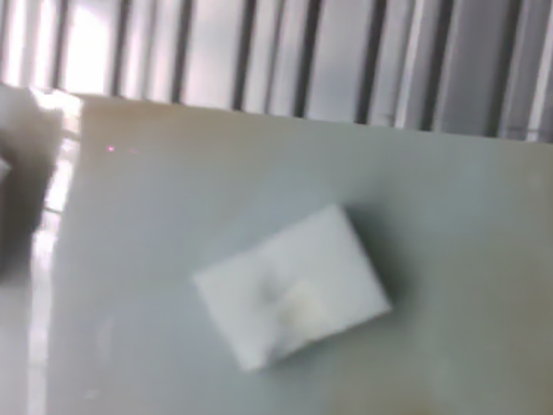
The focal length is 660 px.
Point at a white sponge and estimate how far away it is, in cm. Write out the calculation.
Pixel: (295, 290)
Endpoints: (218, 327), (365, 255)
Size in pixels = √((365 − 218)² + (327 − 255)²) = 164 px
True size ≈ 10.0 cm
Distance from the camera = focal length × true size / size in pixels = 660 × 10.0 / 164 = 40.2 cm
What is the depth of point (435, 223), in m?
0.411
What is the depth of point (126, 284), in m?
0.438
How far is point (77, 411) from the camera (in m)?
0.450
